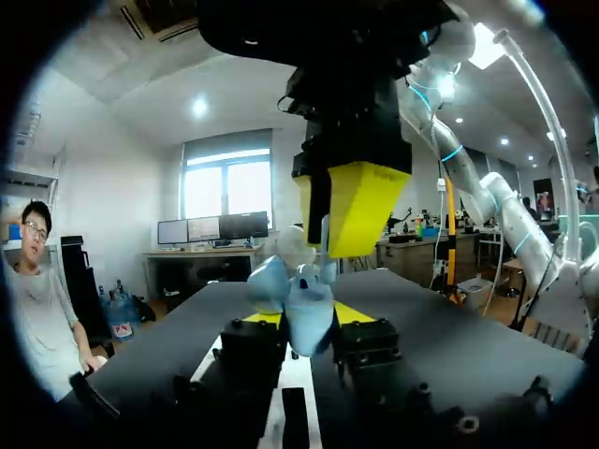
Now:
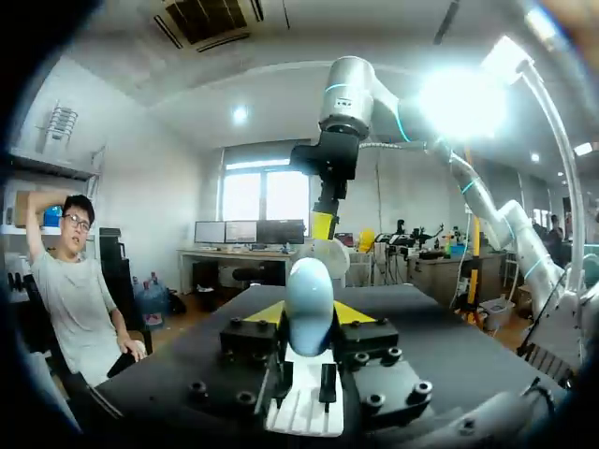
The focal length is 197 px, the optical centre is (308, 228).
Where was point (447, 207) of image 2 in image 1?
[415, 191]
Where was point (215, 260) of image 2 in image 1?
[180, 261]
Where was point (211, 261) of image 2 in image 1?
[177, 262]
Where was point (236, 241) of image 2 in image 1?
[199, 239]
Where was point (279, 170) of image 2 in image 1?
[239, 162]
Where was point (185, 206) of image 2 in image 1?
[147, 206]
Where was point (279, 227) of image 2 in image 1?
[242, 221]
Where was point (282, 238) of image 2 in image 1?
[245, 233]
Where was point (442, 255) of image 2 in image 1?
[413, 238]
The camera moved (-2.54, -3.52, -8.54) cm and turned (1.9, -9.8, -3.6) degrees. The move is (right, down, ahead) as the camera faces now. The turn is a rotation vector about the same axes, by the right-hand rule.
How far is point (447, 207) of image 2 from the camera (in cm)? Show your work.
In image 1: (415, 191)
Lens distortion: too large to triangulate
Estimated depth ≈ 254.1 cm
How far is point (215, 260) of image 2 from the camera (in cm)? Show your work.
In image 1: (180, 261)
Lens distortion: too large to triangulate
Estimated depth ≈ 288.2 cm
